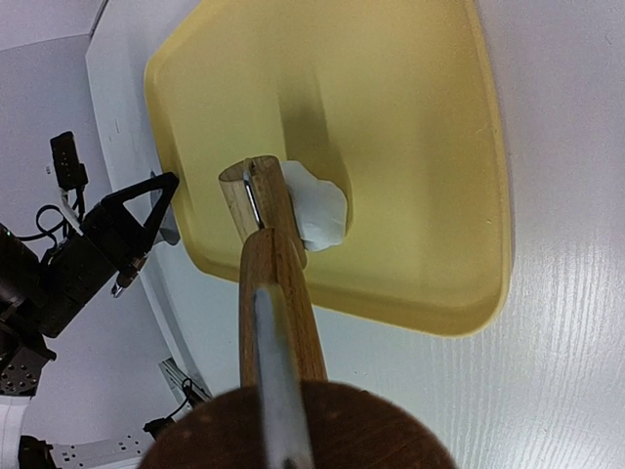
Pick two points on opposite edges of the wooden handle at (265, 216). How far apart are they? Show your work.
True span ≈ 2.8 cm
Opposite edges: (235, 225), (292, 208)
Span in the image = √((292 − 235)² + (225 − 208)²) = 59 px
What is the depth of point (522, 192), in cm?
11.4
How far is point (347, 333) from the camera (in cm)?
22.2
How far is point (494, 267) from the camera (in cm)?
13.3
